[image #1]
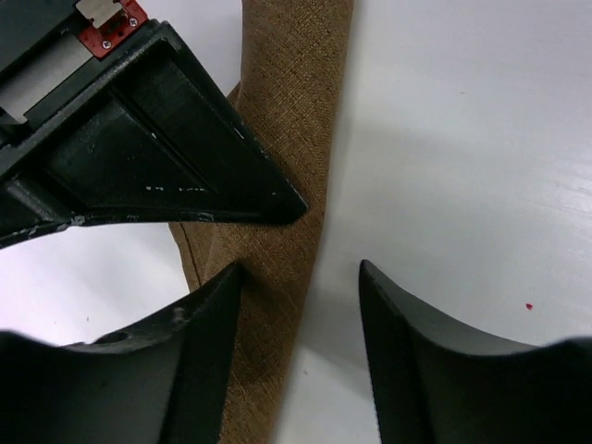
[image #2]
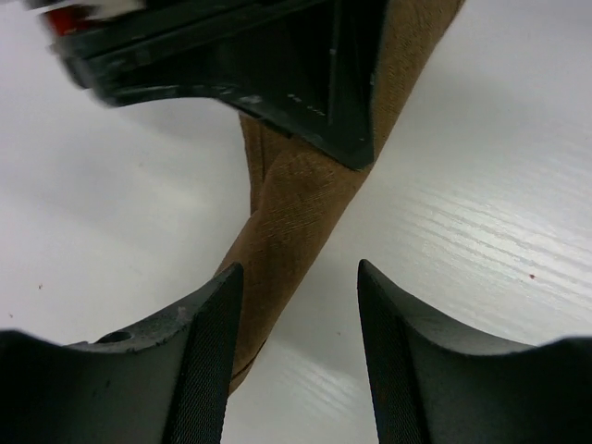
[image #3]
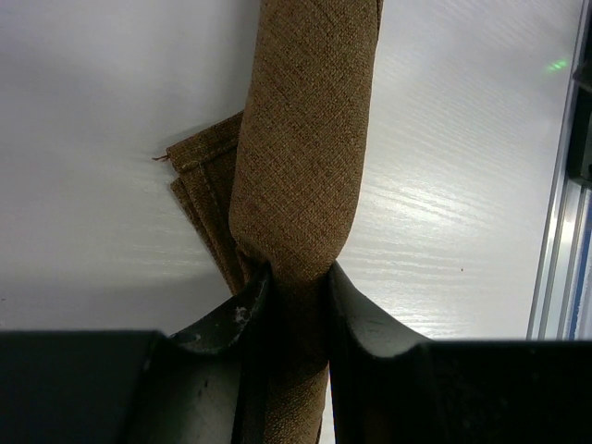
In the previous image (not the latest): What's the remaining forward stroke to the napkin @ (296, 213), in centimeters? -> Depth-wise, along the approach, the napkin @ (296, 213) lies in front of the fingers by 3.0 cm.
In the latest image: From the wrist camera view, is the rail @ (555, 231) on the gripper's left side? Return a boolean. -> false
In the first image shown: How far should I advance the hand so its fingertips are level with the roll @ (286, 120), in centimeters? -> For the fingertips to be even with the roll @ (286, 120), the arm must advance 4.6 cm.
